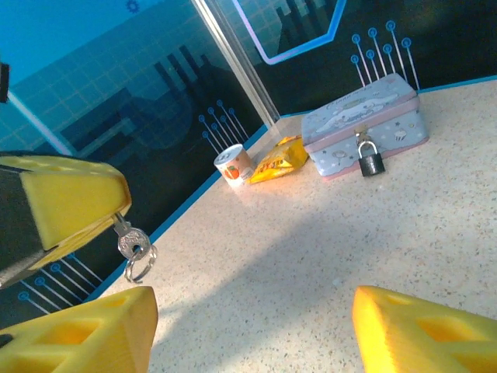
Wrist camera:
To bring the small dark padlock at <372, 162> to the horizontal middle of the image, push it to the left.
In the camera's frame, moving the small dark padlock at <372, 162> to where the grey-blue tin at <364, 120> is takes 13mm left, 61mm up and 6mm back.
